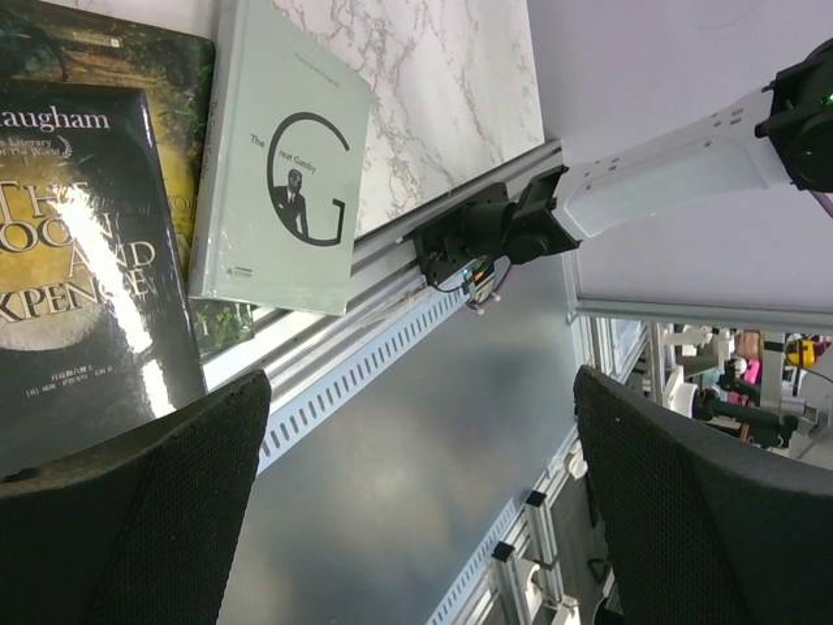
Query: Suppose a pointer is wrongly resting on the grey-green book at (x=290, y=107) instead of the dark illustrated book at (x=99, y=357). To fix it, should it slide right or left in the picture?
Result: left
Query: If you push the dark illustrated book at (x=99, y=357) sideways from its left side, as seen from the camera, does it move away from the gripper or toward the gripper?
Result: toward the gripper
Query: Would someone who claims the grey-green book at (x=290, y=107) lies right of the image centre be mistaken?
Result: yes
